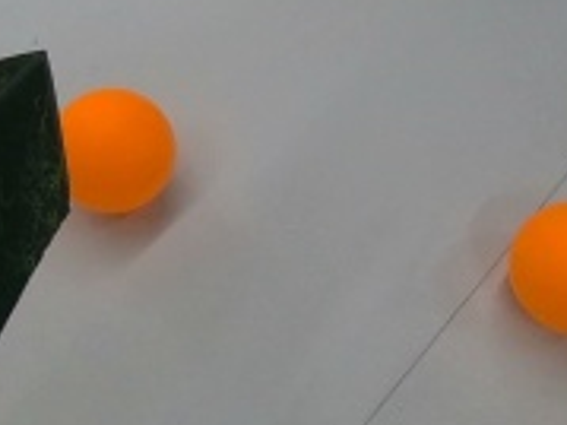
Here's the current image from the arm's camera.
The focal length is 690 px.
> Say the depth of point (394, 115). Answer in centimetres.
Roughly 25.8 cm from the viewpoint.
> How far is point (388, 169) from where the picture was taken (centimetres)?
24.6 cm from the camera.
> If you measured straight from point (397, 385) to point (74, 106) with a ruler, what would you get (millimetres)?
My estimate is 130 mm.
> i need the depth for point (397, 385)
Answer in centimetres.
Somewhere near 20.9 cm.
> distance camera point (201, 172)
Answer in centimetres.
24.3 cm, roughly.
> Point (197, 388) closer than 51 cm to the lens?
yes
